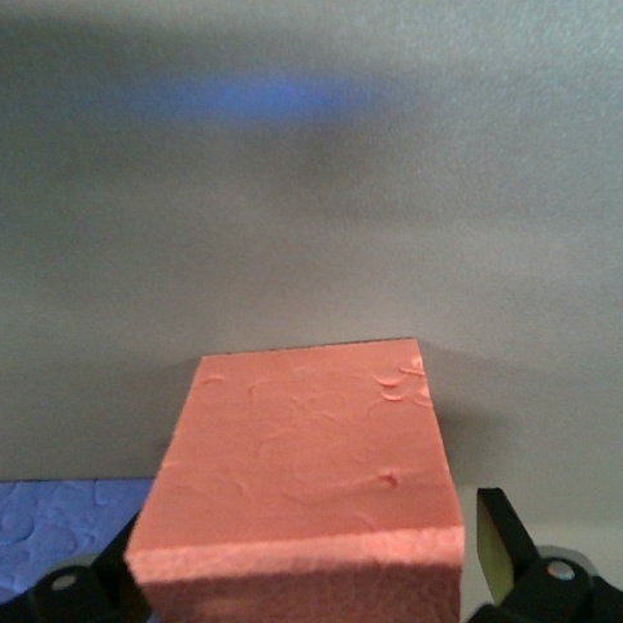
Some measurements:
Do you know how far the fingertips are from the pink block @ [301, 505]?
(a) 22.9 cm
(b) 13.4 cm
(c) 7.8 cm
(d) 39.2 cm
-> (c)
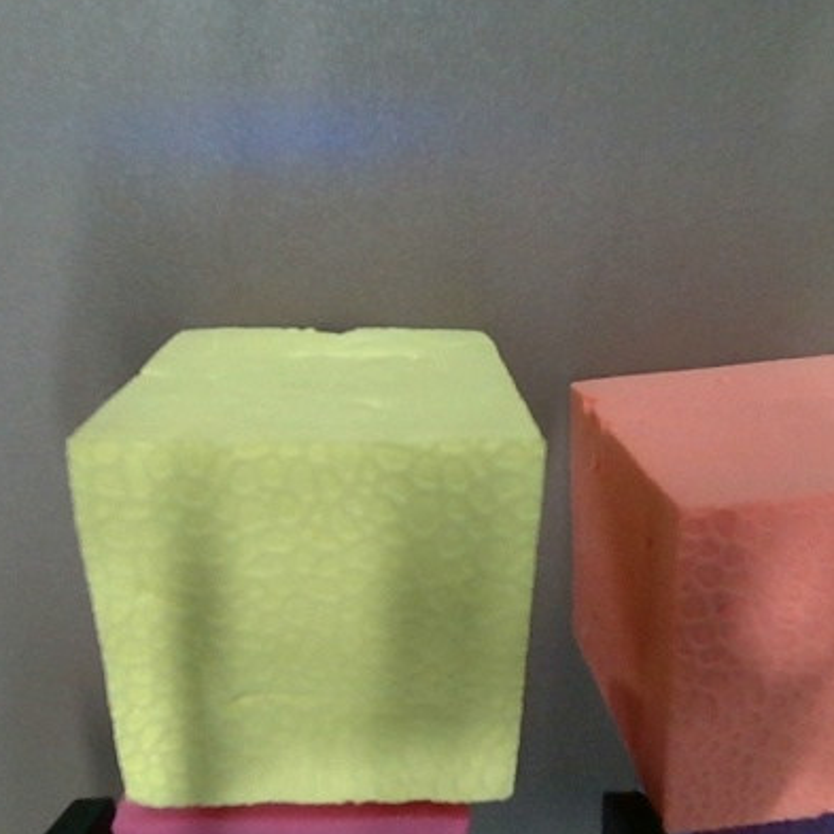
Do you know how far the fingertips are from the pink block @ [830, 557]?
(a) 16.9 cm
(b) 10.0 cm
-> (b)
